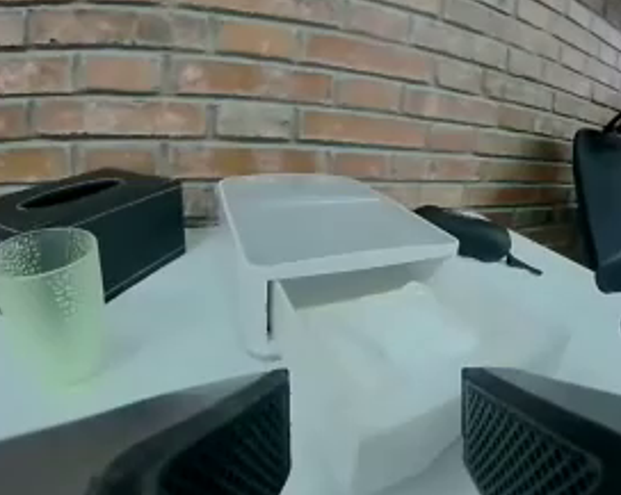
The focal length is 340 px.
Prompt: How far is the box at column 377, row 379 from where the picture was taken? A rough figure will do.
Response: 241 millimeters.

Prompt: Give me the range from the camera to the spot at column 252, row 473. A rough figure will do.
Response: 83 millimeters.

Prompt: What is the distance between the camera and the spot at column 313, row 69? A rough figure will do.
Response: 463 millimeters.

Prompt: Less than 190 millimeters from the camera: is that where the spot at column 151, row 176 is? Write 1 for yes and 0 for no.
Response: 0

Prompt: What distance is there between the box at column 377, row 379 and the spot at column 478, row 268? A rough figure will do.
Response: 272 millimeters.

Prompt: Identify the one closer to the camera: the spot at column 167, row 108 or the spot at column 421, row 156.
Response: The spot at column 167, row 108.

Prompt: Tell me the distance between the spot at column 489, row 245 and the spot at column 313, row 69. A rough figure will do.
Response: 359 millimeters.

